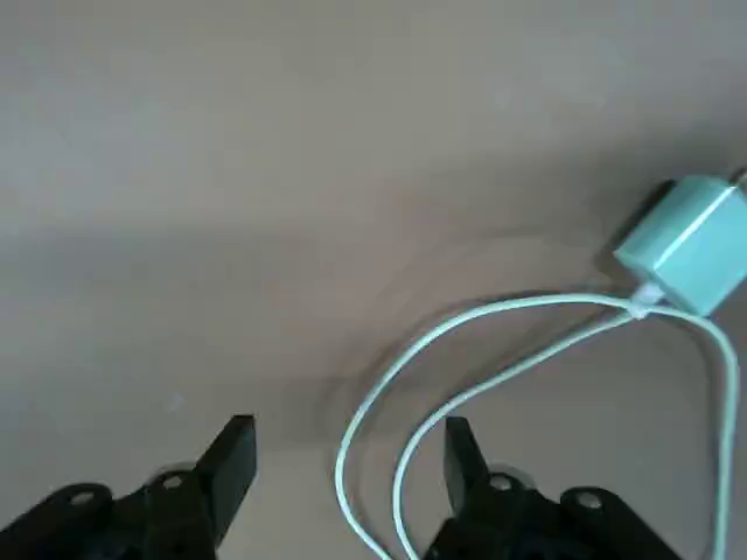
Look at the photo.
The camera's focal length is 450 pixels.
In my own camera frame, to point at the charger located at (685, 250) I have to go up.
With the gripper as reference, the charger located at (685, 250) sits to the right.
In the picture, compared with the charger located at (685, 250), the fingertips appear lower.
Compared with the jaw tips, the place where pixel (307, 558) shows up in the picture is lower.
